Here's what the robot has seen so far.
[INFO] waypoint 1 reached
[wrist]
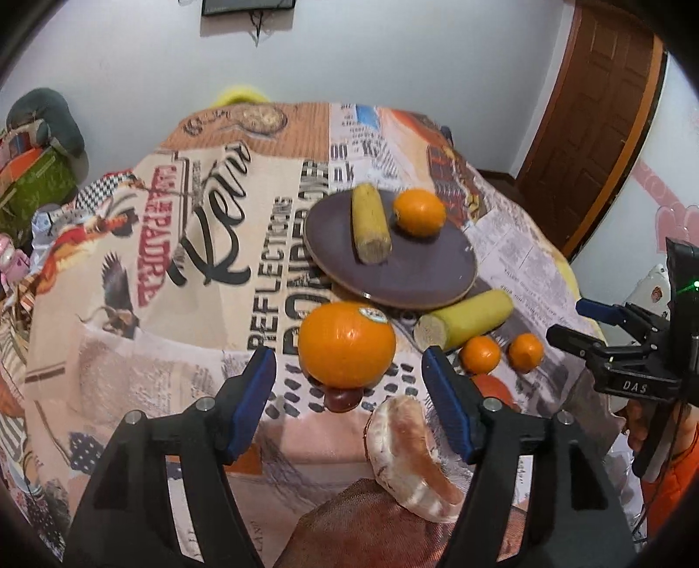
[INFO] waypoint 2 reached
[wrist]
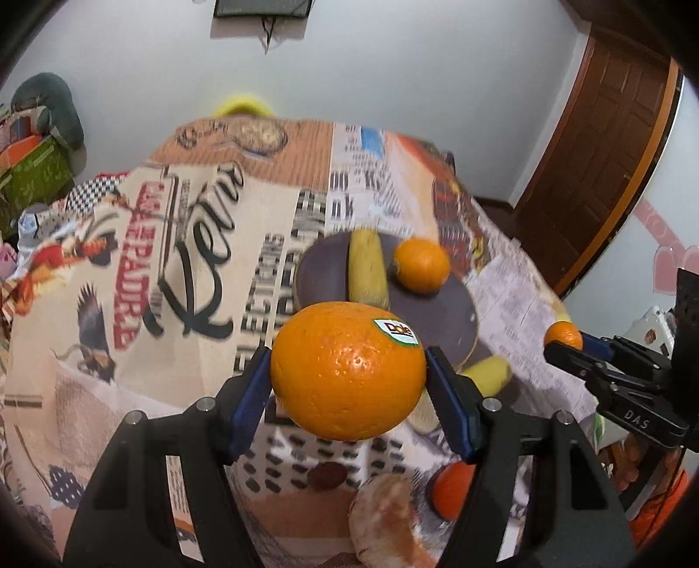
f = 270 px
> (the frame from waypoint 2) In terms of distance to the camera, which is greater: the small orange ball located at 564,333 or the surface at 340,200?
the surface at 340,200
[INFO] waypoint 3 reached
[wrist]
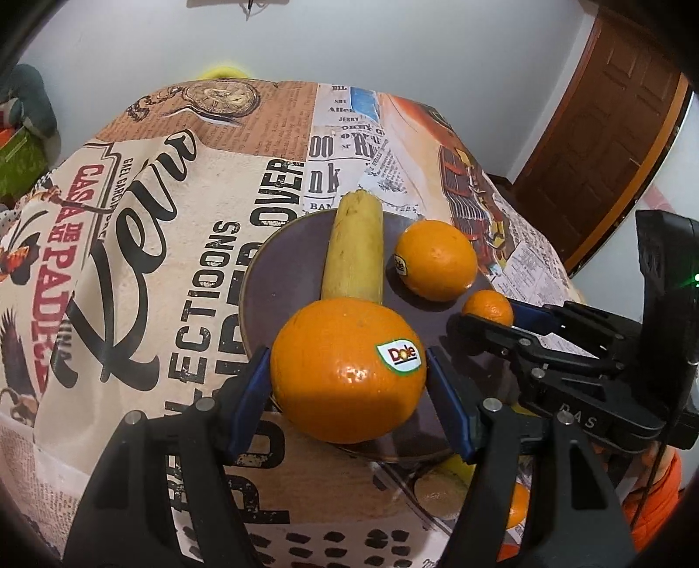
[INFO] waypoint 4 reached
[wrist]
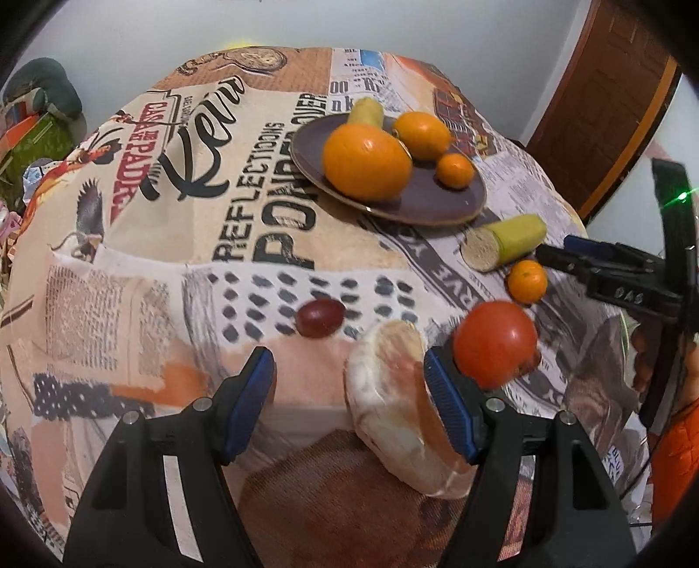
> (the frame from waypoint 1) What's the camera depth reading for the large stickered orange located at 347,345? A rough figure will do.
16 centimetres
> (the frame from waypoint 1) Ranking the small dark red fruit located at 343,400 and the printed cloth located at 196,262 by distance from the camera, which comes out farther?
the printed cloth
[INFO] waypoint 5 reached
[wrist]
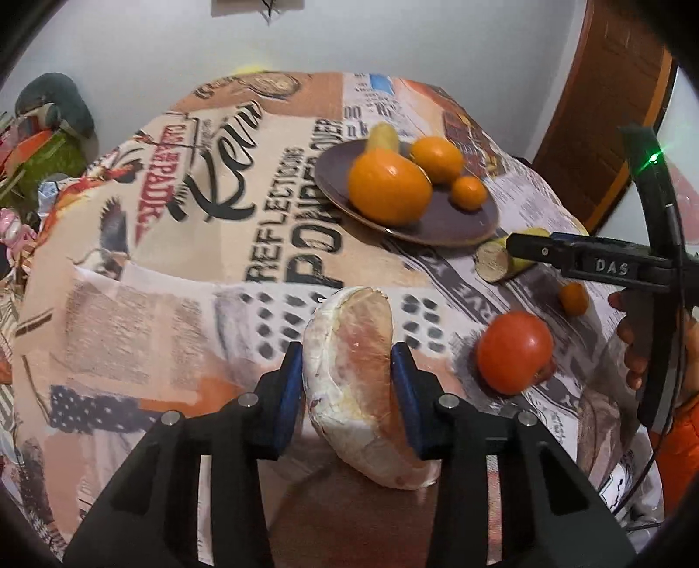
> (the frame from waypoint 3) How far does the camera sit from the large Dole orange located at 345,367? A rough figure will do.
9 centimetres
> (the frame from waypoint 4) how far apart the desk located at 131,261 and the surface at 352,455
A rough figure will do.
18 centimetres
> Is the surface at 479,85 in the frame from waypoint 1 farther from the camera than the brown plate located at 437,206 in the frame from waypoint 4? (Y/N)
Y
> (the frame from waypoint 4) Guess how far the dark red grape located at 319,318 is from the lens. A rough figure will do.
14 centimetres
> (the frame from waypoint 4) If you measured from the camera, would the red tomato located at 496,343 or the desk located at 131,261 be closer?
the red tomato
